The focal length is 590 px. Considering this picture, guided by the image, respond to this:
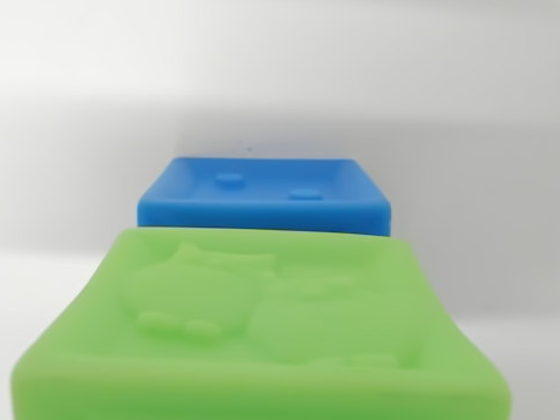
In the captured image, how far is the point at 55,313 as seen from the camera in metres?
0.185

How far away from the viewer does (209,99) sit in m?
0.168

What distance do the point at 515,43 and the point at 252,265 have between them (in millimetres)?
114

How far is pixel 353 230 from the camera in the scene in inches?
4.86

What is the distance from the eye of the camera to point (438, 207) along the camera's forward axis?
177 millimetres

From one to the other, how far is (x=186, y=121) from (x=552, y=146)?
104 mm

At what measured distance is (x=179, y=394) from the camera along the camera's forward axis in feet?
0.220

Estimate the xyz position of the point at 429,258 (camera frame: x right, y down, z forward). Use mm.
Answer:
(45, 15, 180)

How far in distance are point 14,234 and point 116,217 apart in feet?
0.103

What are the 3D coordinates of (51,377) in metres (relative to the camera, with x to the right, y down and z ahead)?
(-0.026, 0.019, 0.066)

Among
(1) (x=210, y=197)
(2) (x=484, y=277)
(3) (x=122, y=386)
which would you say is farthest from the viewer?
(2) (x=484, y=277)

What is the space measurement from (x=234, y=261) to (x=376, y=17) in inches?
3.86

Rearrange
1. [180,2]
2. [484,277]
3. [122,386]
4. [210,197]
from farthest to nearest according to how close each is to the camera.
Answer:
[484,277] → [180,2] → [210,197] → [122,386]

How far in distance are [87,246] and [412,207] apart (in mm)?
98

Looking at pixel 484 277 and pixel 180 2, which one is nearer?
pixel 180 2

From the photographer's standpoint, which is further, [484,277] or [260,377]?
[484,277]

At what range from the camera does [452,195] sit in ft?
0.577

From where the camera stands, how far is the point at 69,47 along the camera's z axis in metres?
0.165

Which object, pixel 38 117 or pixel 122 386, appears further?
pixel 38 117

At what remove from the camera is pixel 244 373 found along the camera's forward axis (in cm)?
6.8

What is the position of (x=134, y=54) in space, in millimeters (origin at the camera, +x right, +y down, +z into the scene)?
(-40, -43, 165)

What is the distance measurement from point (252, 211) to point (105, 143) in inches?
2.67

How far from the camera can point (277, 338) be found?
7.6 cm
